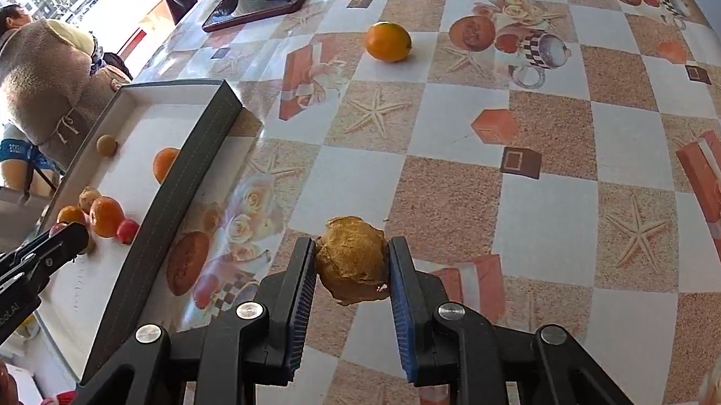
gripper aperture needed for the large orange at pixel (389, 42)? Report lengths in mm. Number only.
38
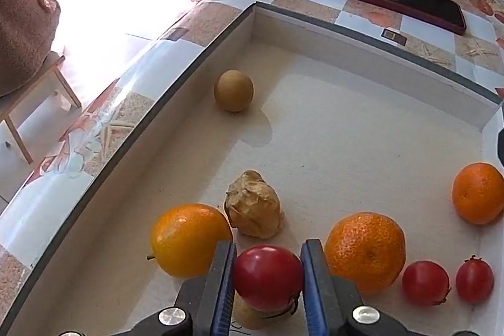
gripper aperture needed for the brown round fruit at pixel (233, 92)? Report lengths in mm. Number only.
25
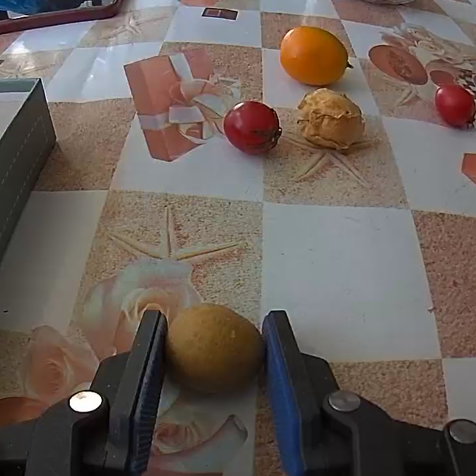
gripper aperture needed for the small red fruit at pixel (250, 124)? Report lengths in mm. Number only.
24
